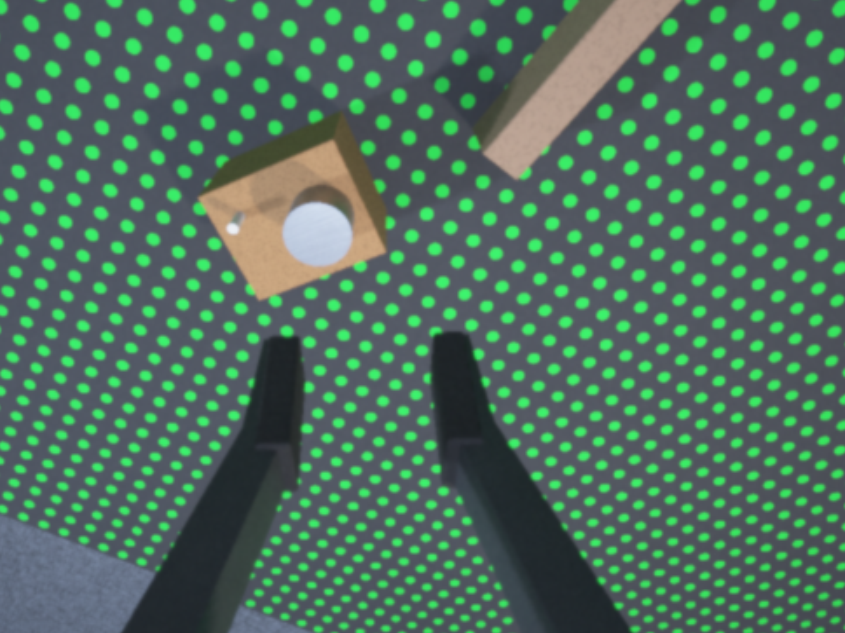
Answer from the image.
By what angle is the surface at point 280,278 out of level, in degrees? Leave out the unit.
0

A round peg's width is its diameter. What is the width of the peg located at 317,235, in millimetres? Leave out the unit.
32

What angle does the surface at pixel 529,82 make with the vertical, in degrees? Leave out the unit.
0

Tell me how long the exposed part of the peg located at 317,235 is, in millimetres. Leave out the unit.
24

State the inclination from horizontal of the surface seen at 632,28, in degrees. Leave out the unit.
0

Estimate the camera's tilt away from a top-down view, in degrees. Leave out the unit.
32

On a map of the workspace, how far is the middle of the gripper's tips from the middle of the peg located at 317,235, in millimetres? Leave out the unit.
40

